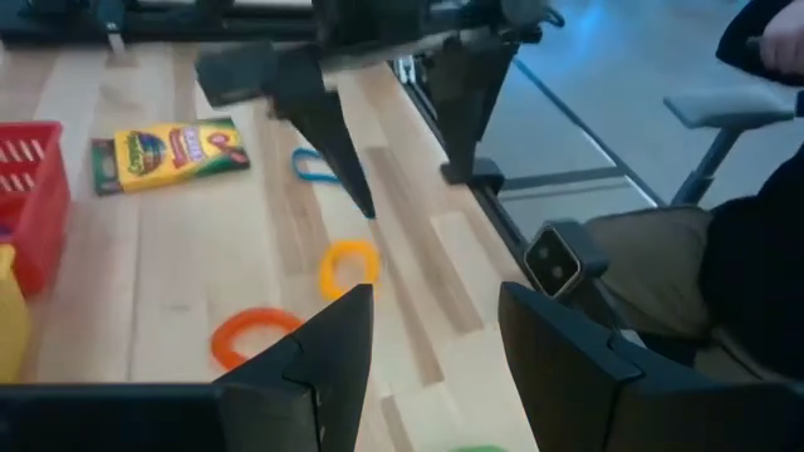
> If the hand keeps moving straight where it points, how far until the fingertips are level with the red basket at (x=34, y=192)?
12.9 centimeters from the fingertips.
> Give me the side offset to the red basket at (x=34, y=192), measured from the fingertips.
For the red basket at (x=34, y=192): 22.5 centimeters left.
